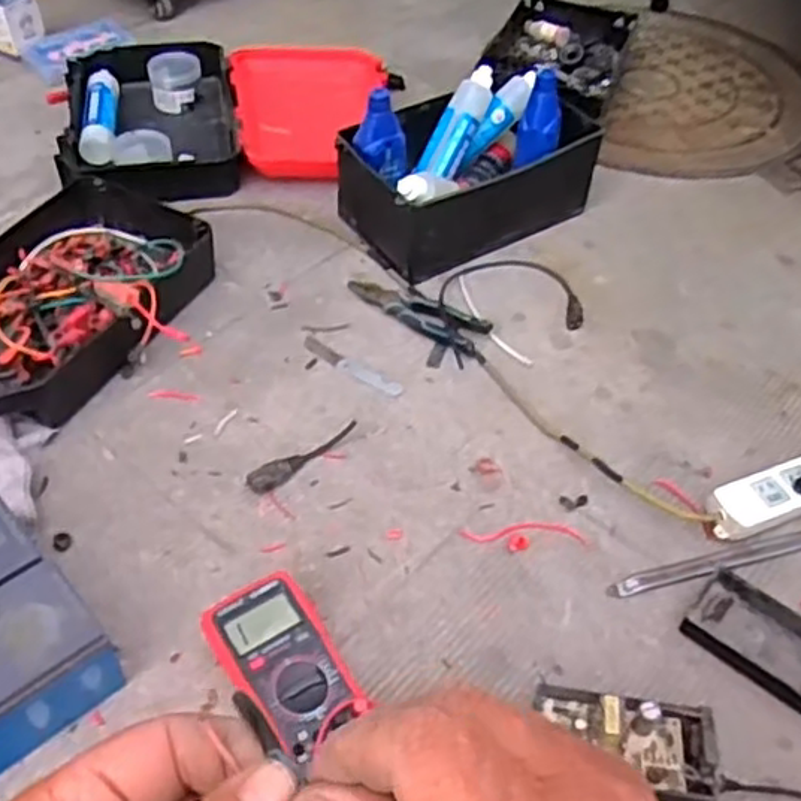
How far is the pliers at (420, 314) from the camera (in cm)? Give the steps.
Opposite edges: (349, 281), (485, 334)
True size across the view ≈ 18.6 cm
Size in pixels = √((485 - 349)² + (334 - 281)²) = 146 px
Focal length ≈ 890 px
Depth = focal length · true size / size in pixels = 890 · 18.6 / 146 = 113.4 cm
